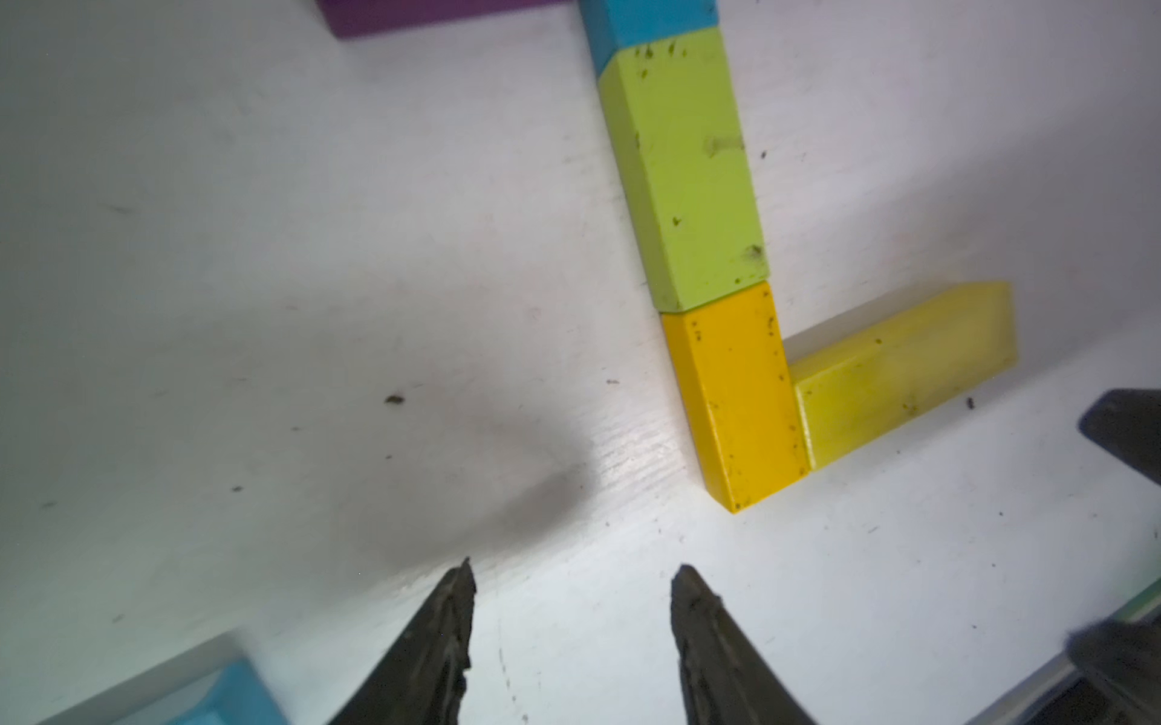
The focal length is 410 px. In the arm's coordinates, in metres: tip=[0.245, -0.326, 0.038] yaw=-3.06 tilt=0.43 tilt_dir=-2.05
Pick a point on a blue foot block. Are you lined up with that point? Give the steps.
Blue foot block: pixel (623, 23)
Where the gripper would land: (552, 526)
Error right in the picture ≈ 0.014 m
Error up in the picture ≈ 0.122 m
Picture right, in the arm's axes = (cos(yaw), sin(yaw)) = (cos(-3.06), sin(-3.06)) = (-0.997, -0.082)
Picture up, in the arm's axes = (-sin(yaw), cos(yaw)) = (0.082, -0.997)
Move = error right × picture right + error up × picture up = 0.014 × (-0.997, -0.082) + 0.122 × (0.082, -0.997) = (-0.004, -0.123) m
Target = tip + move = (0.245, -0.326) + (-0.004, -0.123) = (0.241, -0.449) m
Distance to move = √((-0.004)² + (-0.123)²) = 0.123 m
Lined up (within 0.02 m)? 0.123 ≥ 0.02, so no
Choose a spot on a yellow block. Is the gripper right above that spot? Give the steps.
Yellow block: pixel (913, 360)
Where the gripper would land: (552, 526)
Error right in the picture ≈ 0.113 m
Error up in the picture ≈ 0.045 m
Picture right, in the arm's axes = (cos(yaw), sin(yaw)) = (cos(-3.06), sin(-3.06)) = (-0.997, -0.082)
Picture up, in the arm's axes = (-sin(yaw), cos(yaw)) = (0.082, -0.997)
Move = error right × picture right + error up × picture up = 0.113 × (-0.997, -0.082) + 0.045 × (0.082, -0.997) = (-0.109, -0.054) m
Target = tip + move = (0.245, -0.326) + (-0.109, -0.054) = (0.136, -0.380) m
Distance to move = √((-0.109)² + (-0.054)²) = 0.122 m
Lined up (within 0.02 m)? 0.122 ≥ 0.02, so no
